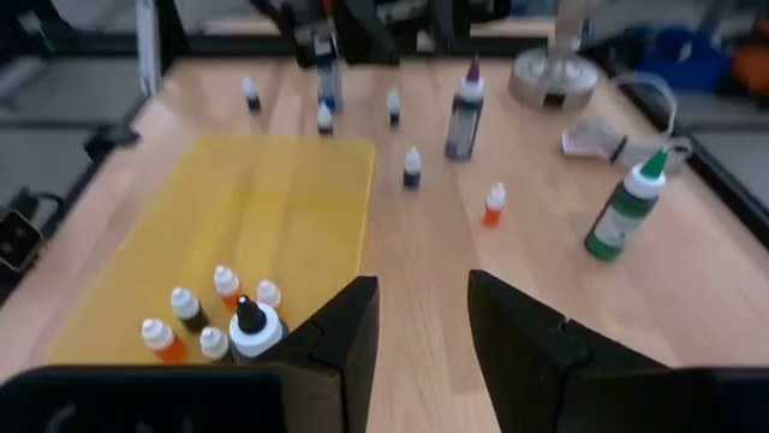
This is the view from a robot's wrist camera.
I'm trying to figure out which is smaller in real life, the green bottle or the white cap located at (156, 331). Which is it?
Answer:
the white cap
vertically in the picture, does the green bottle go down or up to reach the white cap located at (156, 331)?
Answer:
down
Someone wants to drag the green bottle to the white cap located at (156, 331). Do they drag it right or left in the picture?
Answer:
left
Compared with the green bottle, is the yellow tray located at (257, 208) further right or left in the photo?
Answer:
left
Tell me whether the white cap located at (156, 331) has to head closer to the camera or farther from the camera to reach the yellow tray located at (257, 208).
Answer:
farther
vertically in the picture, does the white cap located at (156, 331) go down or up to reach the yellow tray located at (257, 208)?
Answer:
up
